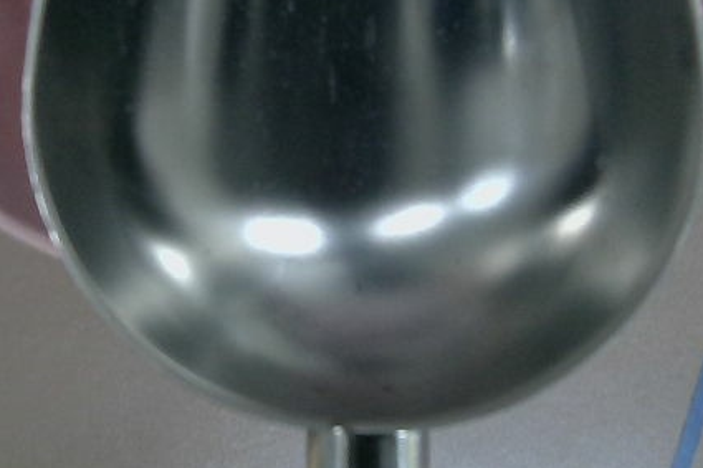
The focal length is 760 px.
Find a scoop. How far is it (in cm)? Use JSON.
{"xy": [368, 109], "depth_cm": 12.4}
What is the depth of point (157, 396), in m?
0.292
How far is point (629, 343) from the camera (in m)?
0.315
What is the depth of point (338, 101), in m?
0.123
